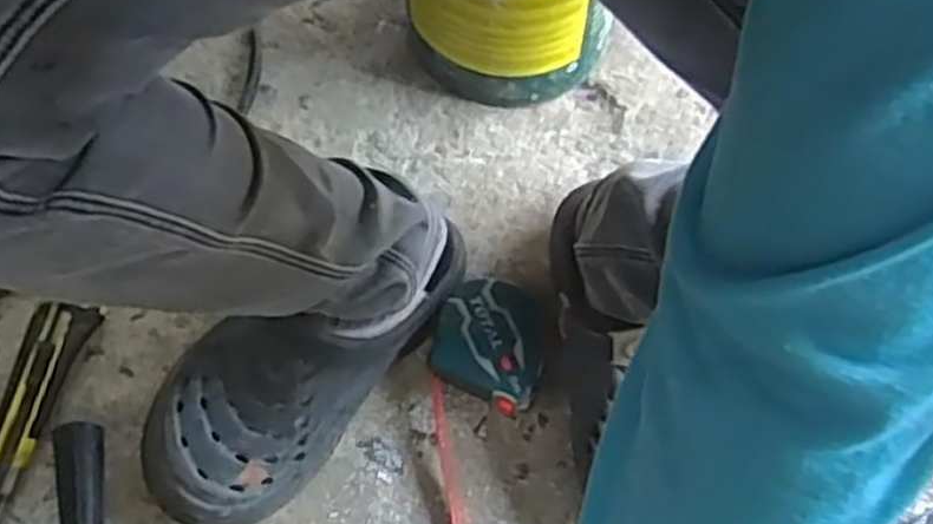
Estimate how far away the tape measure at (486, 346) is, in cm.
65.7
